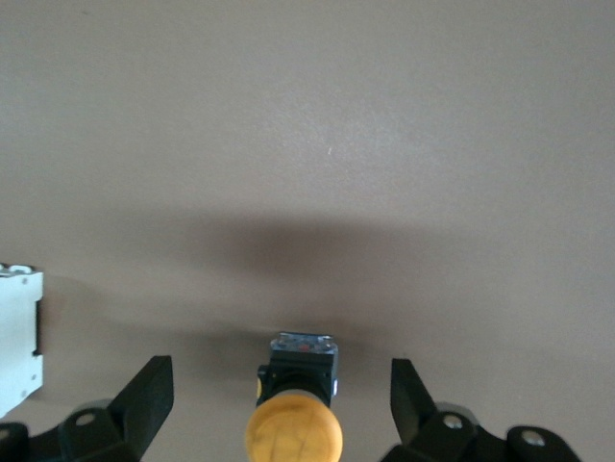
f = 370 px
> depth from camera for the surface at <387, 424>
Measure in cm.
about 22.5 centimetres
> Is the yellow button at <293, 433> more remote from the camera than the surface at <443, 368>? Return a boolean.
false
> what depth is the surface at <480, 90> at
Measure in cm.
about 20.0 centimetres
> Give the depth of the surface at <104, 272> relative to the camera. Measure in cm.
about 22.0 centimetres
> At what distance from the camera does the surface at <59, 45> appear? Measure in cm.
about 20.5 centimetres
